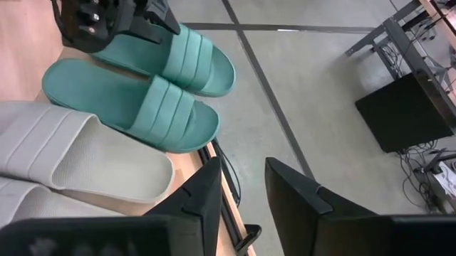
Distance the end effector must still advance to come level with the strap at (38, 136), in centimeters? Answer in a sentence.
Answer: Ignoring sideways offset, the strap at (38, 136) is ahead of the fingertips along the gripper's pointing direction by 14.8 centimeters.
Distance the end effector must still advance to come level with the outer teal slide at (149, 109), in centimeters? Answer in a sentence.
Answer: Ignoring sideways offset, the outer teal slide at (149, 109) is ahead of the fingertips along the gripper's pointing direction by 22.1 centimeters.
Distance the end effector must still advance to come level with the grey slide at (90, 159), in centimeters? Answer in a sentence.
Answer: Ignoring sideways offset, the grey slide at (90, 159) is ahead of the fingertips along the gripper's pointing direction by 17.5 centimeters.
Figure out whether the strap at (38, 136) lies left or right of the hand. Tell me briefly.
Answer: The strap at (38, 136) lies to the gripper's left.
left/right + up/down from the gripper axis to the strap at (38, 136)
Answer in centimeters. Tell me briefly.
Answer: Shift 22.8 centimeters to the left and 4.9 centimeters down.
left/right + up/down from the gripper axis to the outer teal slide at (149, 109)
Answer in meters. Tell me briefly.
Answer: Go 0.120 meters to the left and 0.039 meters down.
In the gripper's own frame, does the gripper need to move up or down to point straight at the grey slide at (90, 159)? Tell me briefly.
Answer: It's down.
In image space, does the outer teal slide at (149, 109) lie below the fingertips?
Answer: No.
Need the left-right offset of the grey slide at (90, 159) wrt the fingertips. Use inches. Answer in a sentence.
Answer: For the fingers to line up with the grey slide at (90, 159), the hand should shift 7.5 inches to the left.
